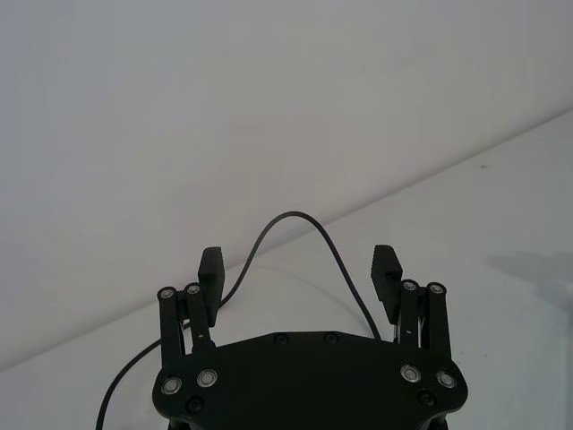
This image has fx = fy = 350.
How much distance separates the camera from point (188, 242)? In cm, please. It's 38.4 centimeters away.
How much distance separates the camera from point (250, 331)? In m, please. About 0.329 meters.
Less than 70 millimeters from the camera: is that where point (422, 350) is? no
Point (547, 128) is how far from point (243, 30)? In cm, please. Around 54.6 centimeters, point to point.
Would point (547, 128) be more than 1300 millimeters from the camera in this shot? no
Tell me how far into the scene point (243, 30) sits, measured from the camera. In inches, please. Maybe 13.0 inches.
